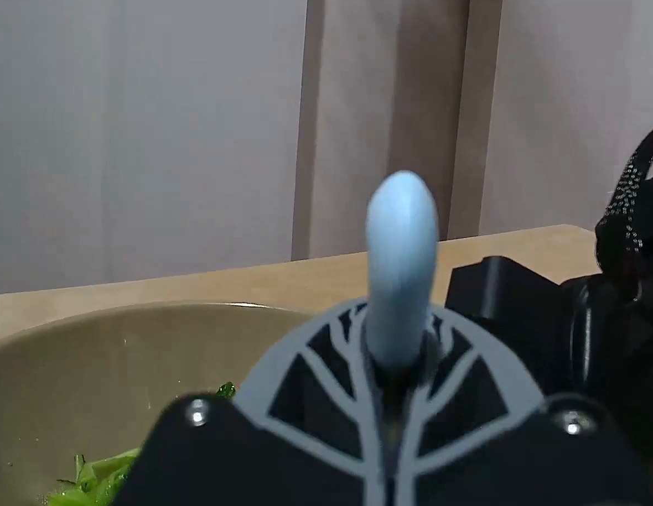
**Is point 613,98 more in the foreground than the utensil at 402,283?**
no

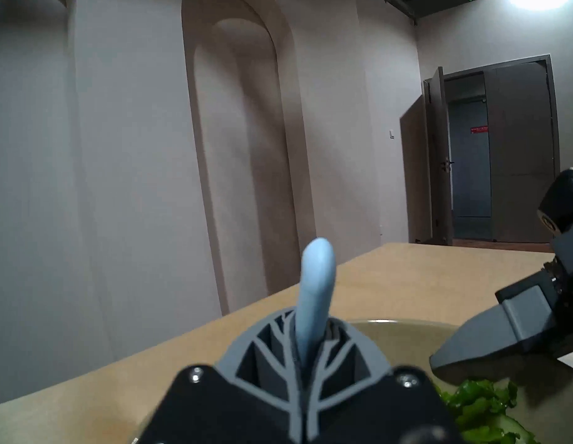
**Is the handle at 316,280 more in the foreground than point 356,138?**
yes

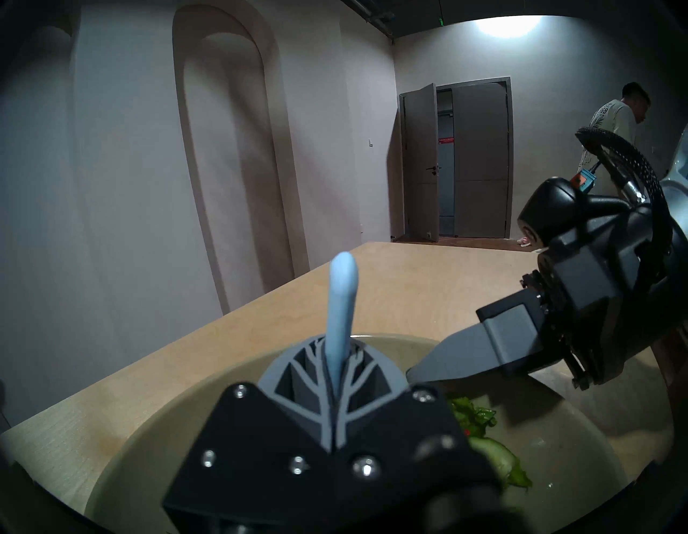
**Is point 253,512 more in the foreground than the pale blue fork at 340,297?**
yes

